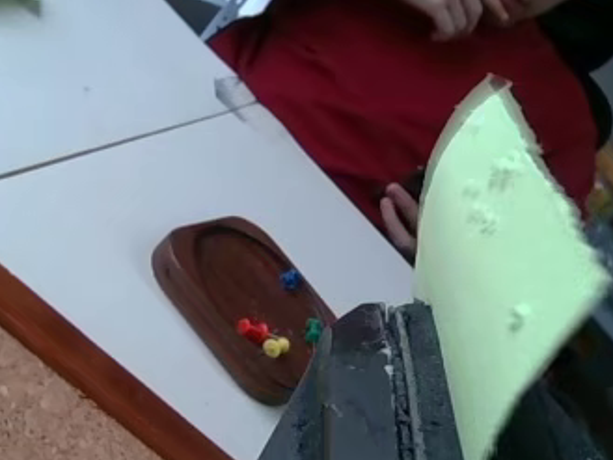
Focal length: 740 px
Does the spot at 38,298 appear deeper in the image than the spot at 71,189?
no
distance from camera to the spot at 291,425? Give it in cm. Round it.
7
Distance between the red shirt @ 373,64 and the spot at 155,431 please
Give it in cm. Round it.
62
Work out how far the pushpins @ 276,345 is from the camera's viewpoint. Give it in cm. Round it.
36
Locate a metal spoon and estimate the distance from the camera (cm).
not in this picture
